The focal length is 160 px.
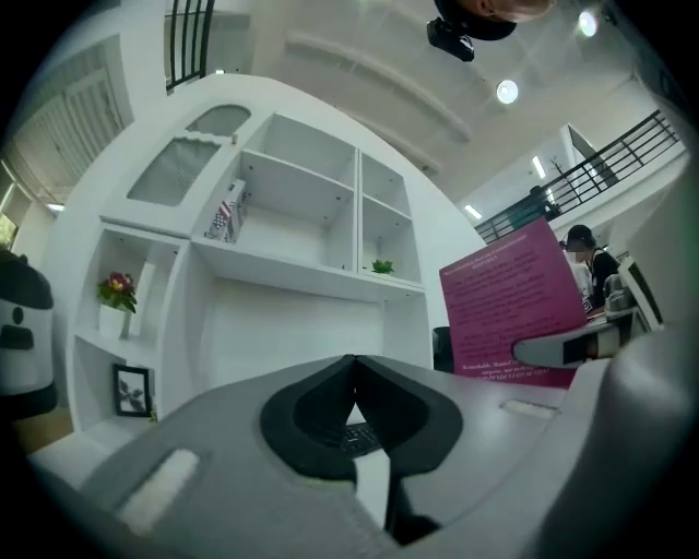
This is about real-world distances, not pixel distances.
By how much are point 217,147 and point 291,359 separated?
0.697 m

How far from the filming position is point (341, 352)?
23.51 inches

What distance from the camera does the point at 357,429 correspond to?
1.424 feet

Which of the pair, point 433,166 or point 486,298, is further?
point 433,166

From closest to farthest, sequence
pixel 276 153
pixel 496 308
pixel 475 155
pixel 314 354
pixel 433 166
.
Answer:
pixel 496 308, pixel 314 354, pixel 276 153, pixel 475 155, pixel 433 166

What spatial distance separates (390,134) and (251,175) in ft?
15.157

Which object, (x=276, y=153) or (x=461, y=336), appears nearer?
(x=461, y=336)

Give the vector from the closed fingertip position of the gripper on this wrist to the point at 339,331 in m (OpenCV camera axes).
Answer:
(-0.055, 0.162, 0.508)

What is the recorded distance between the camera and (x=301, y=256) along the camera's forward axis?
2.070ft

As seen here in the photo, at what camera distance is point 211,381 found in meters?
0.369

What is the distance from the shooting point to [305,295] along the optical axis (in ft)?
1.968

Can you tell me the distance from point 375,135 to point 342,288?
172.1 centimetres

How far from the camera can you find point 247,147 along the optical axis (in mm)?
395

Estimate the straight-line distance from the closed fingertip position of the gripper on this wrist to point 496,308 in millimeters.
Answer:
170

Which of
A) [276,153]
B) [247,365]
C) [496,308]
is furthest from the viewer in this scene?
[276,153]

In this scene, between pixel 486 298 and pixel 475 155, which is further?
pixel 475 155

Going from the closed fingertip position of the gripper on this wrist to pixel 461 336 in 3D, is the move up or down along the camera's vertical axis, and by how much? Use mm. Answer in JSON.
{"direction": "down", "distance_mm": 27}

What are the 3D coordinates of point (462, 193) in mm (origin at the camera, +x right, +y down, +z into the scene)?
(3023, -2234, 3731)

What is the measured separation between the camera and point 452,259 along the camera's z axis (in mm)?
1151

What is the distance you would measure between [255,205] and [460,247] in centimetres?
152.5

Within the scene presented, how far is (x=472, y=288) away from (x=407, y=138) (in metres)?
4.999

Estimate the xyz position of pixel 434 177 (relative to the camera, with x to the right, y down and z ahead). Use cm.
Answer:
(247.2, -294.6, 421.4)

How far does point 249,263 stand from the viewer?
36.7 centimetres

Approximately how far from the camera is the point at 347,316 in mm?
655

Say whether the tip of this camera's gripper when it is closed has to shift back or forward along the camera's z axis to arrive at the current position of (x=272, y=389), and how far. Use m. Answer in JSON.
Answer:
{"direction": "back", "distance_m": 0.047}

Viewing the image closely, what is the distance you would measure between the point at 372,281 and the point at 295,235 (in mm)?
383

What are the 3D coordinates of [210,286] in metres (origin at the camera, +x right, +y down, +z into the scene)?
(-0.430, 0.033, 0.414)
